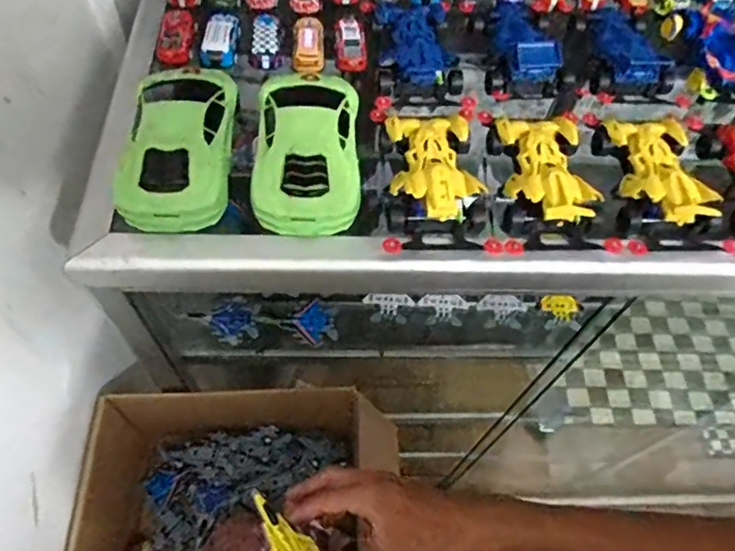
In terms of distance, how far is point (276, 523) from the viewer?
0.445 metres

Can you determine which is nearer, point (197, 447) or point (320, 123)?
point (320, 123)

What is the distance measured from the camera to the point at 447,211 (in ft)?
1.335

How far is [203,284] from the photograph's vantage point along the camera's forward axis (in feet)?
1.390

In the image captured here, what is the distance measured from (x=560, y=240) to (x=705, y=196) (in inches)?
4.63

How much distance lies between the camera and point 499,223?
42.3 cm

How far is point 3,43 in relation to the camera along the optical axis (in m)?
0.451

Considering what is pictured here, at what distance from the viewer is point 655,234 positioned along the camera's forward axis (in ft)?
1.454

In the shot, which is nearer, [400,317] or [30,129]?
[30,129]

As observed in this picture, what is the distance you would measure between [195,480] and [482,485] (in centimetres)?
81.0

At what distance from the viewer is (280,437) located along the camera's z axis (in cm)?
70.3

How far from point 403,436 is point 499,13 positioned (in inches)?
37.89

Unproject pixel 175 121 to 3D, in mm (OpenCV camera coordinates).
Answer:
(-144, -115, 420)

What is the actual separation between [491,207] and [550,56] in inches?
6.79

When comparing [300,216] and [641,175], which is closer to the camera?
[300,216]

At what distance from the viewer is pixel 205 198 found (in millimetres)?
404

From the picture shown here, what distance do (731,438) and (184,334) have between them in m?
1.503

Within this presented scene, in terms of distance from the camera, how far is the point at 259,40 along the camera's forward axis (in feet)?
1.651

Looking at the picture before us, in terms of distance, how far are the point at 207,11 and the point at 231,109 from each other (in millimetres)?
173

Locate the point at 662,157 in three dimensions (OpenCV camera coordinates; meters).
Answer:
(0.235, -0.095, 0.447)

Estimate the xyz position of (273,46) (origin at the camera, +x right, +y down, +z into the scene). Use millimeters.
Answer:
(-84, -205, 502)

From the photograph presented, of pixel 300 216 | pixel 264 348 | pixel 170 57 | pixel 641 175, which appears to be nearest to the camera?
pixel 300 216

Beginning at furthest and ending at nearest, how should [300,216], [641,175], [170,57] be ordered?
[170,57] → [641,175] → [300,216]
